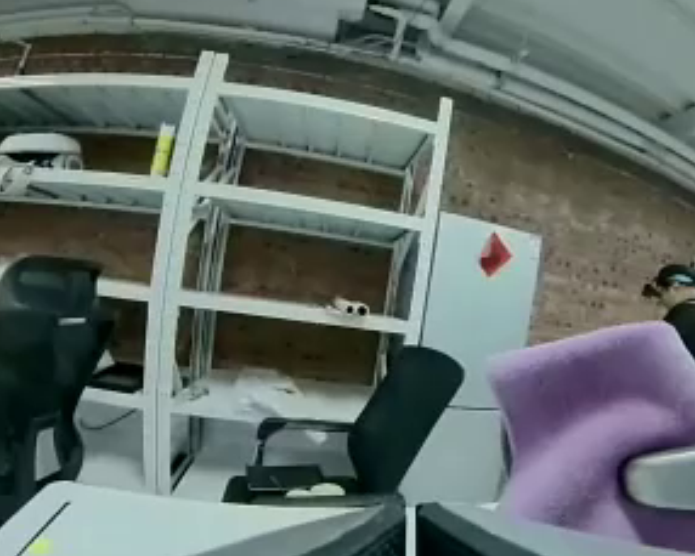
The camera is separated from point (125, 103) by 1.7 m.
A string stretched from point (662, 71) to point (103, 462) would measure 4.2 m.
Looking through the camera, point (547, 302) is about 2.4 m away.
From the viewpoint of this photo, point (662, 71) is 1.9 m away.
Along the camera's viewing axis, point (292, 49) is 2.3 m out.
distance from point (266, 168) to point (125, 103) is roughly 0.8 m
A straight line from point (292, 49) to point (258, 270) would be 1.4 m long.
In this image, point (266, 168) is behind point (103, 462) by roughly 0.6 m.
